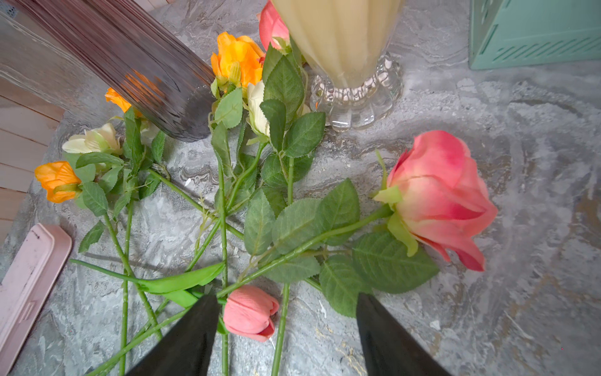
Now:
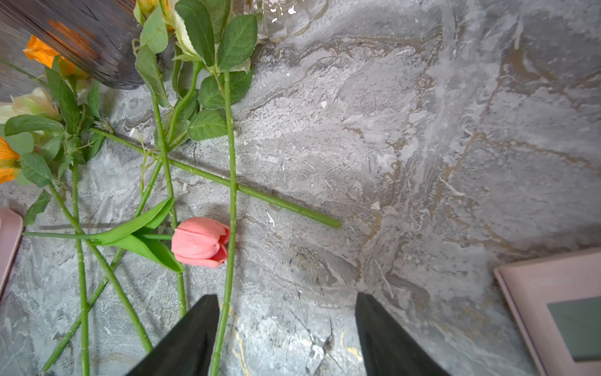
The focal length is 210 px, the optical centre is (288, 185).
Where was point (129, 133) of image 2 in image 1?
[184, 183]
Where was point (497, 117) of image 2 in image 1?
[569, 265]
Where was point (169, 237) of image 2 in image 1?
[221, 306]
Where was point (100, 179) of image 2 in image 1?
[152, 220]
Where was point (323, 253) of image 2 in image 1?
hidden
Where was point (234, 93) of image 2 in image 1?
[295, 174]
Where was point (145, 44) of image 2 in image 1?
[220, 120]
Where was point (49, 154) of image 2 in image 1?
[107, 185]
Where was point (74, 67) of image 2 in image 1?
[144, 116]
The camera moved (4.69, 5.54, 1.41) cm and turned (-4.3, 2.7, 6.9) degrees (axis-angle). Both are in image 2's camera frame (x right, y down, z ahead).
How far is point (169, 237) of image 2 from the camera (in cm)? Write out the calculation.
In image 1: (221, 306)
Lens distortion: small, but non-square pixels can throw off triangulation
Depth ≈ 18.7 cm
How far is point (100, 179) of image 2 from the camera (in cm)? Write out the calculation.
In image 1: (152, 220)
Lens distortion: small
Corrected for the turn = (152, 220) rotated by (4.3, -2.7, -6.9) degrees = (144, 222)
Disparity in x = 144 - 100 = 44 px
Pixels from centre = 144 - 288 = -144 px
Depth = (focal length · move right - pixels from centre · move ahead) / disparity = (210 · 4.69 - (-144) · 1.41) / 44 = (984.9 - (-203.04)) / 44 = 1187.94 / 44 = 27.0 cm
